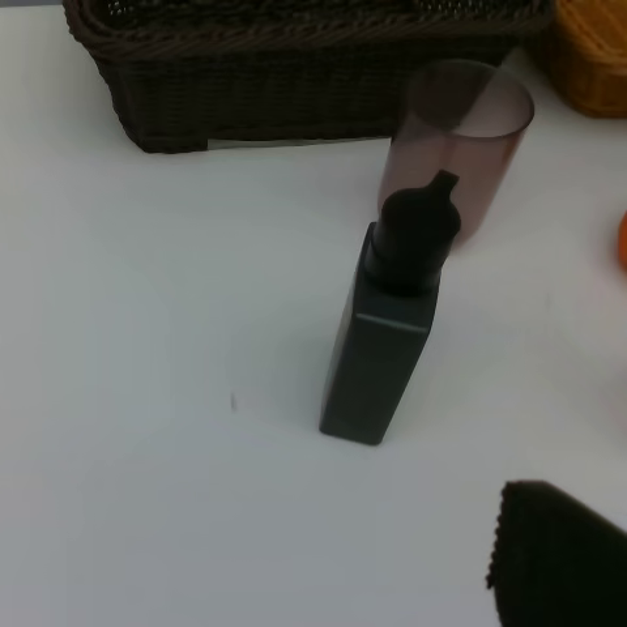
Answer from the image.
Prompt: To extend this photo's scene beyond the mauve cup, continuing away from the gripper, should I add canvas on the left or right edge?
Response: Right

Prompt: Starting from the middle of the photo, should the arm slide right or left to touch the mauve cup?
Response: Right

